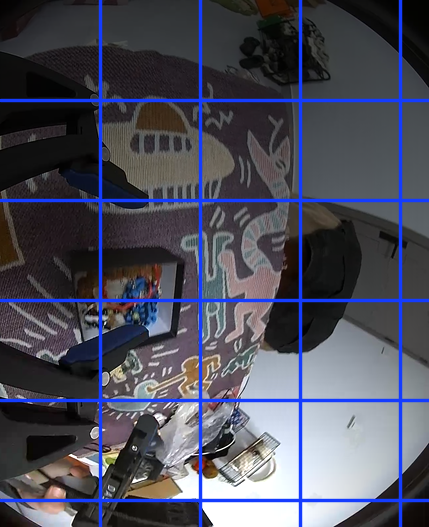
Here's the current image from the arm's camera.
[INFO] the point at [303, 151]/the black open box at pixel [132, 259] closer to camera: black open box at pixel [132, 259]
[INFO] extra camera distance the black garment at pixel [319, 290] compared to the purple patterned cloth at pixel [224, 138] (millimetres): 284
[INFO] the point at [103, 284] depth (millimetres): 189
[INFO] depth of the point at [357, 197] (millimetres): 1055
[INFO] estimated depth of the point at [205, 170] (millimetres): 248
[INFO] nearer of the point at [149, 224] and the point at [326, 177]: point at [149, 224]
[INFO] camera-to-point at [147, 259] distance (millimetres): 196
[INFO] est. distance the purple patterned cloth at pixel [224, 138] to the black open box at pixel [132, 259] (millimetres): 206
